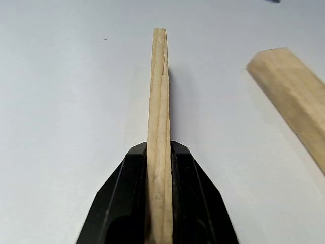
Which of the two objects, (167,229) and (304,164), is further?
(304,164)

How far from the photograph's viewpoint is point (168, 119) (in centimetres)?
9.0

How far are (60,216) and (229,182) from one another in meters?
0.094

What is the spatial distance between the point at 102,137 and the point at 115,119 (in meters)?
0.017

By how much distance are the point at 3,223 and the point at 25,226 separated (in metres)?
0.011

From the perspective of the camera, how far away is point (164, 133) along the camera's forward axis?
0.274 feet

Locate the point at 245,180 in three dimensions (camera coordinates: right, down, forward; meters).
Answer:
(0.051, 0.029, 0.095)

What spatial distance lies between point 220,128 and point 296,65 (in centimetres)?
9.2

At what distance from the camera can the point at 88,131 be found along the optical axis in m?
0.105

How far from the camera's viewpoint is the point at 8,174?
86 millimetres

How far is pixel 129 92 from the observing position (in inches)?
4.98

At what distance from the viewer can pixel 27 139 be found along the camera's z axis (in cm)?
9.8

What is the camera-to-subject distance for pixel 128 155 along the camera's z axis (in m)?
0.078

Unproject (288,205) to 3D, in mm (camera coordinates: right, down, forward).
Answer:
(73, 42, 89)

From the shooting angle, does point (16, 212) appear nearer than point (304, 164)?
Yes

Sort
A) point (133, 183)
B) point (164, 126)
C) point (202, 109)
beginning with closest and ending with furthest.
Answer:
point (133, 183) < point (164, 126) < point (202, 109)

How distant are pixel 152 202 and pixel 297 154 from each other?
111 millimetres

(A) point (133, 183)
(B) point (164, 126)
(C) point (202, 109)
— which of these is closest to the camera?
(A) point (133, 183)

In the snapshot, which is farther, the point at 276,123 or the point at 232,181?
the point at 276,123

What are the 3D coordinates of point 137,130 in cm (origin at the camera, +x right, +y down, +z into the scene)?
(-1.7, -0.2, 10.8)

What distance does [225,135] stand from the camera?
11.2 cm

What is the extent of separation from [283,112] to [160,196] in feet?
0.412

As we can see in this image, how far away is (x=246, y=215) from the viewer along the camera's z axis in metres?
0.085
